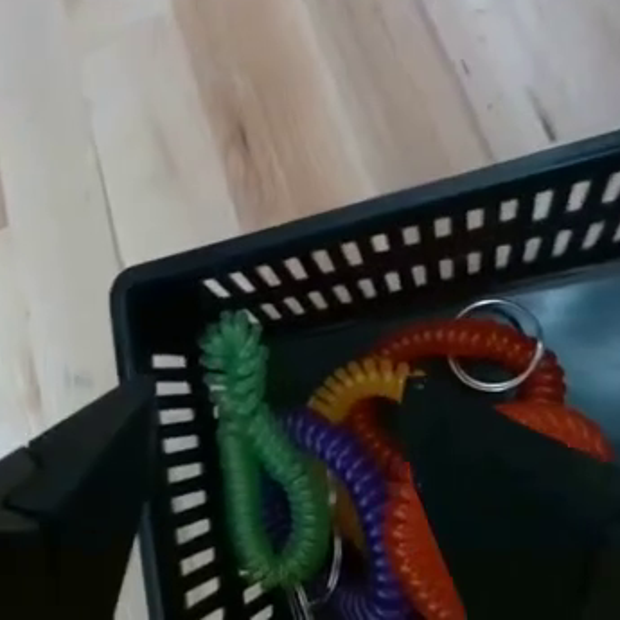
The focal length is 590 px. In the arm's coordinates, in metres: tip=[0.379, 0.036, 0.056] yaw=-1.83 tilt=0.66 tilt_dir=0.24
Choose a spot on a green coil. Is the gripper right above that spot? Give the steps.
Green coil: at (250, 444)
Going straight down, the gripper lands at: (330, 406)
Error right in the image ≈ -0.018 m
Error up in the image ≈ -0.010 m
Image right, in the arm's axes = (cos(yaw), sin(yaw)) = (cos(-1.83), sin(-1.83)) = (-0.256, -0.967)
Image up, in the arm's axes = (-sin(yaw), cos(yaw)) = (0.967, -0.256)
Move = error right * image right + error up * image up = -0.018 * (-0.256, -0.967) + (-0.010) * (0.967, -0.256) = (-0.005, 0.020) m
Goal = tip + move = (0.379, 0.036) + (-0.005, 0.020) = (0.374, 0.056) m
Length of the move = sqrt((-0.005)^2 + 0.020^2) = 0.021 m
Lined up (within 0.02 m)? 0.021 >= 0.02, so no
